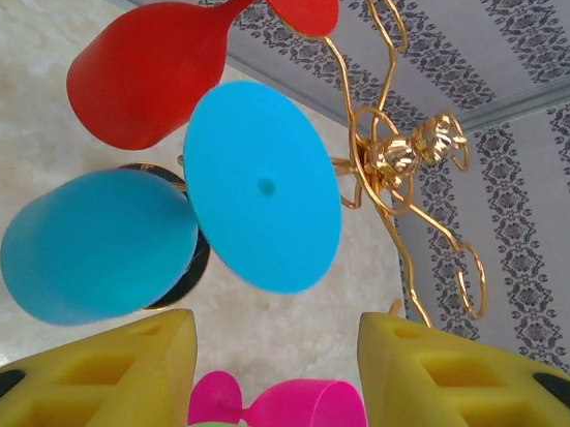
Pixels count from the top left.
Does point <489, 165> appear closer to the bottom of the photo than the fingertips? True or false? False.
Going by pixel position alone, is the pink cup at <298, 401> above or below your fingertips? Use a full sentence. In the picture, the pink cup at <298, 401> is below the fingertips.
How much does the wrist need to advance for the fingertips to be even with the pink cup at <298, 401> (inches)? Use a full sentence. The pink cup at <298, 401> lies ahead of the gripper tips, along the gripper axis, by 6.1 in.
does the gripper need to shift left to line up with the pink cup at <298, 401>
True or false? false
